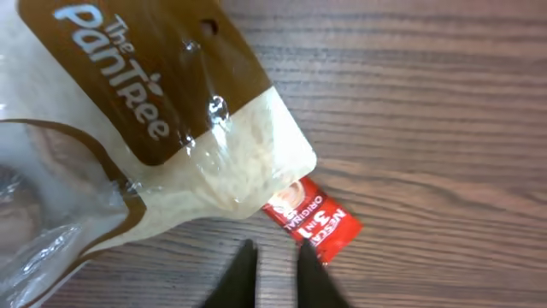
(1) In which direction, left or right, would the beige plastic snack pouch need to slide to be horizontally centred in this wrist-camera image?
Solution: right
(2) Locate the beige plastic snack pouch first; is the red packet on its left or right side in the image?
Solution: right
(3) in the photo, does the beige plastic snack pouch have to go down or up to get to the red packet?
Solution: down
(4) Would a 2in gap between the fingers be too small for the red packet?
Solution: No.
